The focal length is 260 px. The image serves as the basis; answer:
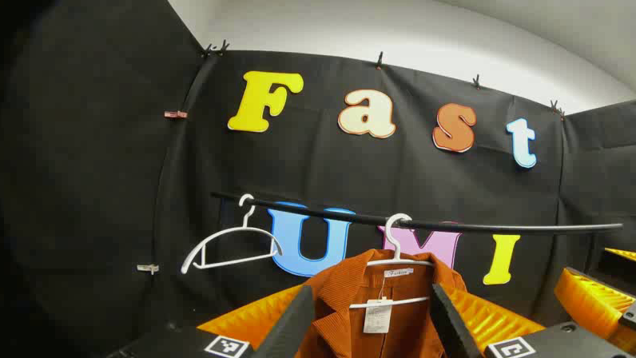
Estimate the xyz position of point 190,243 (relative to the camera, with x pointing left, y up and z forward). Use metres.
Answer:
(0.558, -0.305, 0.970)

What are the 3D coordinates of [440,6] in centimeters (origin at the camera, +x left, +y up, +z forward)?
(-93.7, 168.2, 151.7)

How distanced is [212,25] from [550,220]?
9.290 feet

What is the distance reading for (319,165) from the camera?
0.98 meters

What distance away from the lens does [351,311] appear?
408 mm

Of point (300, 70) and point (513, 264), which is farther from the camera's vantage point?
point (300, 70)

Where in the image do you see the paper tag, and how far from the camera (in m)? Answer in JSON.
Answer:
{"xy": [377, 316], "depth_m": 0.402}

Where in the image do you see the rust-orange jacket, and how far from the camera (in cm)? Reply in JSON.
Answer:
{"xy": [359, 342], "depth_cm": 39.7}

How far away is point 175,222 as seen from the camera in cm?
97.6

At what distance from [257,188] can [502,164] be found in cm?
100.8

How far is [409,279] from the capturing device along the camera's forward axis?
416 mm

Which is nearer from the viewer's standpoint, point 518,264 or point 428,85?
point 518,264

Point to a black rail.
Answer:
(518, 228)

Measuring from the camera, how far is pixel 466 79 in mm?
1038

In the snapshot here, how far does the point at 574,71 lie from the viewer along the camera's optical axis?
3.296 feet

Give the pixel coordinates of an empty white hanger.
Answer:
(227,251)

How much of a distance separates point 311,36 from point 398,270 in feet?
6.01

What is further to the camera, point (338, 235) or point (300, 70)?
point (300, 70)

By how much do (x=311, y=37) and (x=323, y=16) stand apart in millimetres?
297

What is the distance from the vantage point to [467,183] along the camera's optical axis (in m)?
0.89

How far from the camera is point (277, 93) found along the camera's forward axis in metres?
1.05
